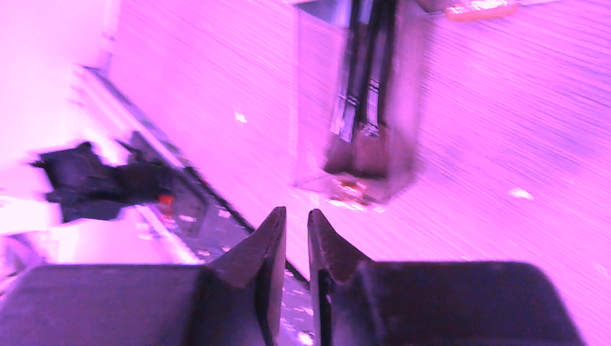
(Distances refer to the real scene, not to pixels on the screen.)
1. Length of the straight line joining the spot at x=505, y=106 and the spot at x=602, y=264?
Approx. 0.118 meters
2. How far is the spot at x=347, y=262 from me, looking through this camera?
Approx. 0.081 meters
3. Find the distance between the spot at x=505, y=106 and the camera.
Approx. 0.216 meters
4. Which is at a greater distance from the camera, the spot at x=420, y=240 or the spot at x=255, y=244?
The spot at x=420, y=240
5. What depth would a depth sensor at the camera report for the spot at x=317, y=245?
Approx. 0.096 meters
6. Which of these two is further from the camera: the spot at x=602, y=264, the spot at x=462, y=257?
The spot at x=462, y=257
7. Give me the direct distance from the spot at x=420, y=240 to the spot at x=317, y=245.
Approx. 0.196 meters
